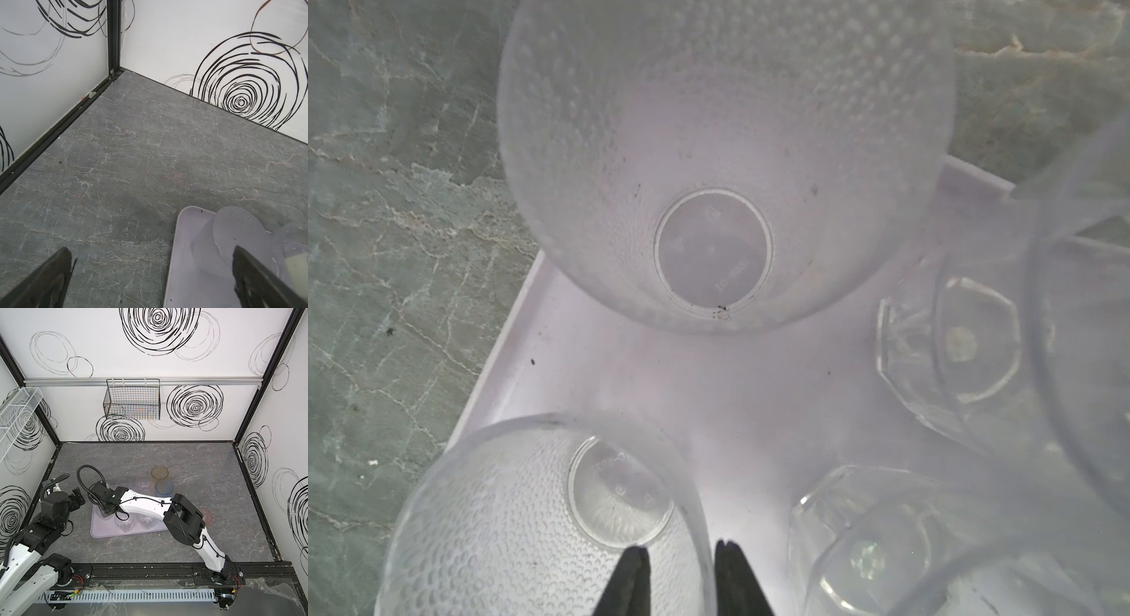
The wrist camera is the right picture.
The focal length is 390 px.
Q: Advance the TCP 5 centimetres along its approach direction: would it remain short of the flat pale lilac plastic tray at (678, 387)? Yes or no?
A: yes
